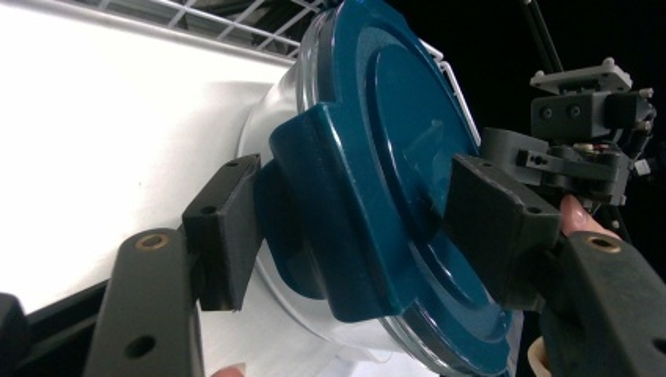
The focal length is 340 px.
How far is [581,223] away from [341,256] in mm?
199

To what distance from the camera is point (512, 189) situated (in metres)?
0.08

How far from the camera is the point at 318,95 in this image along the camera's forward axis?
7.9cm

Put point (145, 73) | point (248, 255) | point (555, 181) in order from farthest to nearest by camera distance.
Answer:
1. point (555, 181)
2. point (145, 73)
3. point (248, 255)

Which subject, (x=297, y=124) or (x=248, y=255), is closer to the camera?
(x=297, y=124)

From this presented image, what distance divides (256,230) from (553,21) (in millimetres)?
1186

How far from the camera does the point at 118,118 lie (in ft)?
0.36

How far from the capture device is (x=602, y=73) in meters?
0.24

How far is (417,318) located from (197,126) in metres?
0.11

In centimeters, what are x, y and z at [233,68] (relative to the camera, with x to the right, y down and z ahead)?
(-4.8, -5.8, 16.2)

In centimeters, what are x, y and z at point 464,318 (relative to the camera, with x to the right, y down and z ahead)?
(3.5, 3.4, 9.0)

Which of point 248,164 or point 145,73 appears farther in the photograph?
point 145,73

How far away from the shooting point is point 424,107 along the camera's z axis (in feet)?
0.44

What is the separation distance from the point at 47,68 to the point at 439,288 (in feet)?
0.42

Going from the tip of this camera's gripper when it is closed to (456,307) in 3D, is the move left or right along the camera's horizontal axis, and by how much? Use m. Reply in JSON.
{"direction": "right", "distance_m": 0.028}

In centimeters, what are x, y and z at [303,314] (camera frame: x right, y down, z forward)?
(-1.1, 4.7, 12.7)

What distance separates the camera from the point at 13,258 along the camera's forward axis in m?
0.08

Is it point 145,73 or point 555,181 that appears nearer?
point 145,73

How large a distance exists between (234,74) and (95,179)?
8.4cm

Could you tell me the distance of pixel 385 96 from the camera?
96 mm

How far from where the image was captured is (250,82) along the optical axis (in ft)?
0.55

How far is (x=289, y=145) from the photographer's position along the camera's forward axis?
0.233 feet

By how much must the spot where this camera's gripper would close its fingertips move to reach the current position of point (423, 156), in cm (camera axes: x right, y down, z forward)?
(2.4, -0.6, 0.1)

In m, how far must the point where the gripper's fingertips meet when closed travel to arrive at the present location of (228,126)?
0.07

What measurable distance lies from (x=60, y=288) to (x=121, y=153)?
43 mm

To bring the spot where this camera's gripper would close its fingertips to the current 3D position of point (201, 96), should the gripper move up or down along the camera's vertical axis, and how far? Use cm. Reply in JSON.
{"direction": "up", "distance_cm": 3.4}

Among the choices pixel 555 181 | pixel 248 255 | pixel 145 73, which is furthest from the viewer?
pixel 555 181
